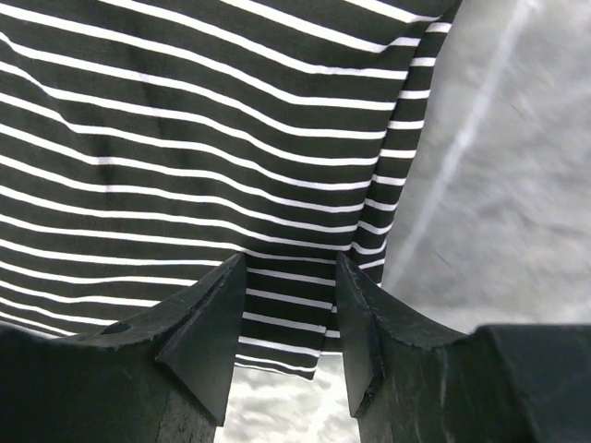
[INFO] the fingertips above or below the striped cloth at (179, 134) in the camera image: below
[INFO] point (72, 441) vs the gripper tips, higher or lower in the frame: lower
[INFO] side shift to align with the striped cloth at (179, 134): left: 4.1 centimeters
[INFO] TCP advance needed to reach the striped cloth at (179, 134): 2.9 centimeters
